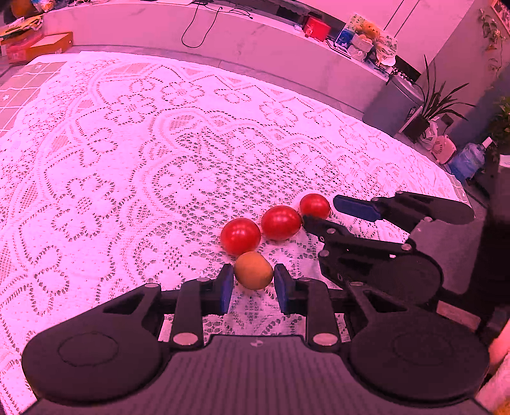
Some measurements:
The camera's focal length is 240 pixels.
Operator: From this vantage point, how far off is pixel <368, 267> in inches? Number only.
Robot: 5.6
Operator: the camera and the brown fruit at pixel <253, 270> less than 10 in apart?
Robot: Yes
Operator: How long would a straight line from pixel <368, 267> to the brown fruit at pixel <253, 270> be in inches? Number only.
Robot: 3.0
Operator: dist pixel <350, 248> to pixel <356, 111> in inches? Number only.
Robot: 62.3
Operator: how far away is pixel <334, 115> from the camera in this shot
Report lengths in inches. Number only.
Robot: 15.1
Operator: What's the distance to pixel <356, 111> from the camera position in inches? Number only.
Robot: 56.0
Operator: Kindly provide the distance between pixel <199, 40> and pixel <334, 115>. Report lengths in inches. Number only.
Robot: 45.5
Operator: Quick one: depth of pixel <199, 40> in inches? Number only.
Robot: 42.0
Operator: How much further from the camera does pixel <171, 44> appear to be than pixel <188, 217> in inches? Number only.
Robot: 34.3
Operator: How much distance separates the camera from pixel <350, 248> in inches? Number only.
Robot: 6.3
